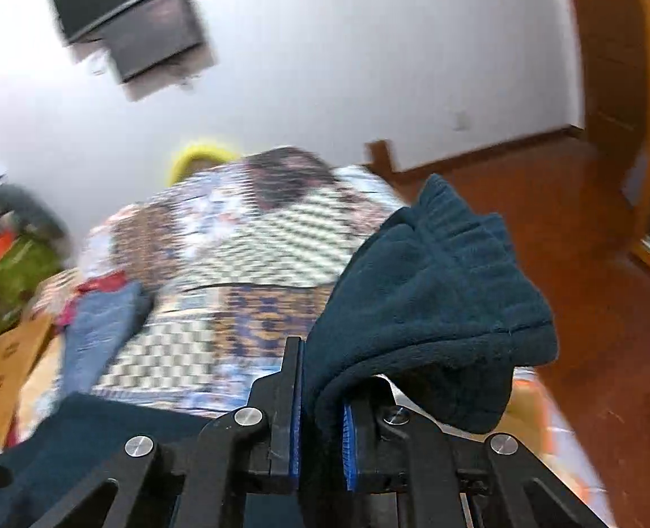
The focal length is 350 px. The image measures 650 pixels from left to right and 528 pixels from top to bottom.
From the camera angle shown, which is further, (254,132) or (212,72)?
(254,132)

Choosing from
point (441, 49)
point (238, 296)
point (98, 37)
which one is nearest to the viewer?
point (238, 296)

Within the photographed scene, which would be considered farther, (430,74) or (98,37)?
(430,74)

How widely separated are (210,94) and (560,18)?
74.25 inches

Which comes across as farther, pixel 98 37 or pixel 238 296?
pixel 98 37

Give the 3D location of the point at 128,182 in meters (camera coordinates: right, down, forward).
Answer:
(-0.926, -0.387, 1.448)

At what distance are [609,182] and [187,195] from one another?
1758 millimetres

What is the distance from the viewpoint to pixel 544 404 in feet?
1.03

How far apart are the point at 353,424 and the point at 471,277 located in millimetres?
56

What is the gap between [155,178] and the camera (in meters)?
1.47

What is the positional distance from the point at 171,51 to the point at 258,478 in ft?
4.91

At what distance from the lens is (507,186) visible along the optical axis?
1432mm

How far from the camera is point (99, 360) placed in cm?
52.4

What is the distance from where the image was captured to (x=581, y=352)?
749 millimetres

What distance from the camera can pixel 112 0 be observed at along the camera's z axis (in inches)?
35.85

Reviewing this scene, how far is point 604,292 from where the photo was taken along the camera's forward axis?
0.85 metres

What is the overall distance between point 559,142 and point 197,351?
6.858ft

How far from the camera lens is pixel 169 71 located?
120.9 centimetres

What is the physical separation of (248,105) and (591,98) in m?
1.82

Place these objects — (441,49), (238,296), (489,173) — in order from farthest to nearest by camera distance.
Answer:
(489,173) → (441,49) → (238,296)

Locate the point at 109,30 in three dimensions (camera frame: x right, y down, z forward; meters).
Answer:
(-0.867, -0.953, 0.987)

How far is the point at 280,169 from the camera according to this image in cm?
72.7

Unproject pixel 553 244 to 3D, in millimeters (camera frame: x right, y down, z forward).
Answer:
(831, -71, 1077)
